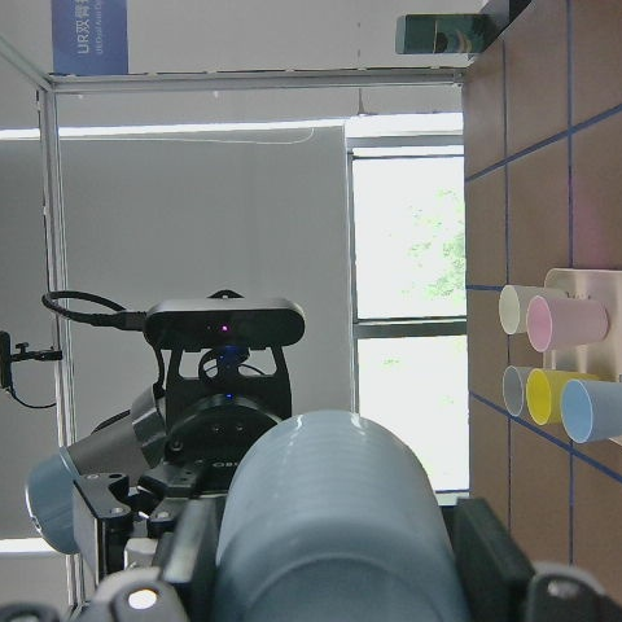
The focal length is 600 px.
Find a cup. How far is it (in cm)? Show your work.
Location: (600, 411)
Edge pixels: (609, 382), (609, 437)
Size in the image = 437 - 382 = 55 px
Physical size ~ 6.3 cm
Depth = focal length * physical size / size in the image = 600 * 6.3 / 55 = 68.7 cm
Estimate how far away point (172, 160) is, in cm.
231.7
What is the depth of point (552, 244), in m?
0.944
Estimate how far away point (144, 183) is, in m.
2.321
